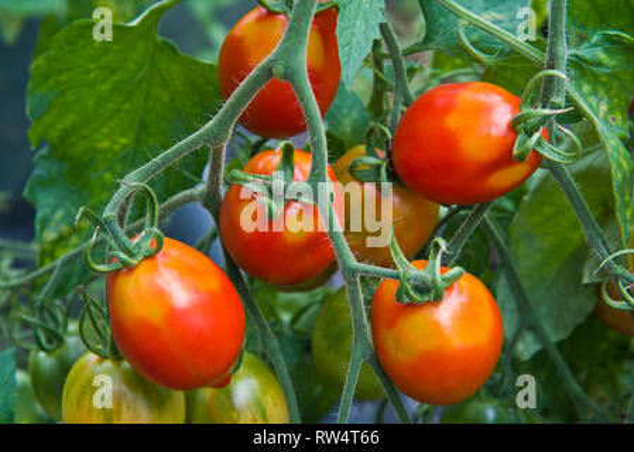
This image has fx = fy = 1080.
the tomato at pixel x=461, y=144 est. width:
42 mm.
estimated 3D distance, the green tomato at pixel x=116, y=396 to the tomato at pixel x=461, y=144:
157 mm.
